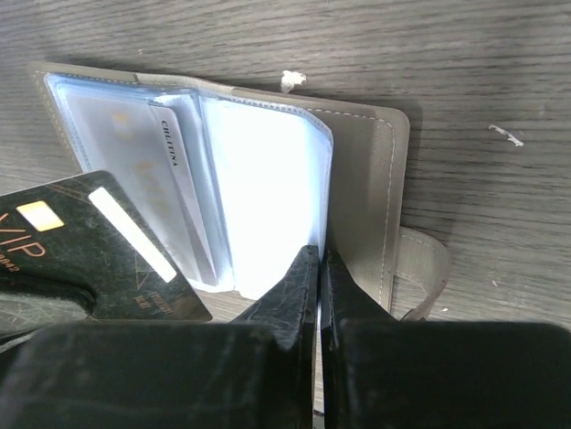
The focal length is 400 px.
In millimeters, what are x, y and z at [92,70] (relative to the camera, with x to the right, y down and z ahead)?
(-78, -58, 169)

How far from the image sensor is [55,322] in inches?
6.15

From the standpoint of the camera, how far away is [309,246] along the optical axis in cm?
15.0

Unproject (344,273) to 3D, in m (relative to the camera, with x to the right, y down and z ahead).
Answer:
(0.018, 0.017, 0.115)

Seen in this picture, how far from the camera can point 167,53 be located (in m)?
0.145

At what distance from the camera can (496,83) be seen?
9.3 centimetres

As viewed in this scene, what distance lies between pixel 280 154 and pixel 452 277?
0.073 m

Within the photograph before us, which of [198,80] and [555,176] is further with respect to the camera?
[198,80]

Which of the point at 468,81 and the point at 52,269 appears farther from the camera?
the point at 52,269

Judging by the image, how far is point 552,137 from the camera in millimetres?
93

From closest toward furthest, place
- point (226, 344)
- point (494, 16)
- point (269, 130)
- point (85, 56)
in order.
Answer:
point (226, 344)
point (494, 16)
point (269, 130)
point (85, 56)

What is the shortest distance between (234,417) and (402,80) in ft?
0.322

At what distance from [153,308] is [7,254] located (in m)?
0.054

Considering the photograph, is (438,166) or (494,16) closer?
(494,16)

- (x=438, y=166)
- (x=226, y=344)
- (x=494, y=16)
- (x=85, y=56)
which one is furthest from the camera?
(x=85, y=56)

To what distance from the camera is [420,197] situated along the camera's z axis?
12.1 centimetres

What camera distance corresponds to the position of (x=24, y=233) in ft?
0.450

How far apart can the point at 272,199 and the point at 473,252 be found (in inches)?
2.87

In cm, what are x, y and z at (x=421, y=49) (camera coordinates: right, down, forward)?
(3.5, -4.3, 9.9)

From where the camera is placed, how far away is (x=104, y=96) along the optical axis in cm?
16.2

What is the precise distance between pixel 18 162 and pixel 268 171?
0.188 meters

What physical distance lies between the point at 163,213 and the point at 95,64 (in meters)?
0.066

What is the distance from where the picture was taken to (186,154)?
155 mm
